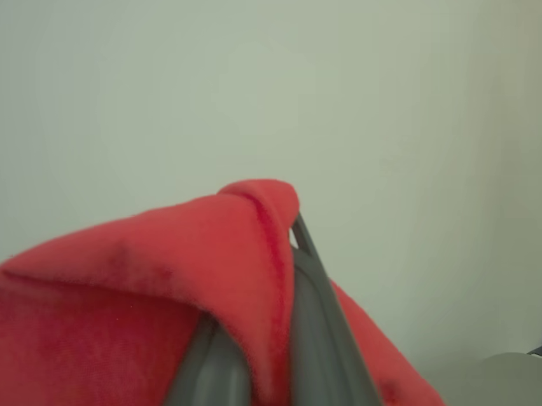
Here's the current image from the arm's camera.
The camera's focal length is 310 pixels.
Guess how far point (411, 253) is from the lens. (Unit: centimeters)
85.6 centimeters
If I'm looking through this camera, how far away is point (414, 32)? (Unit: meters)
0.800 meters
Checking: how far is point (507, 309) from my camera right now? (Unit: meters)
1.009 meters
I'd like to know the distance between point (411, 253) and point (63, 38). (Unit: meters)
0.909 meters
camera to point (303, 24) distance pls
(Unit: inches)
27.7 inches
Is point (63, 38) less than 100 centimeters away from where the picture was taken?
Yes
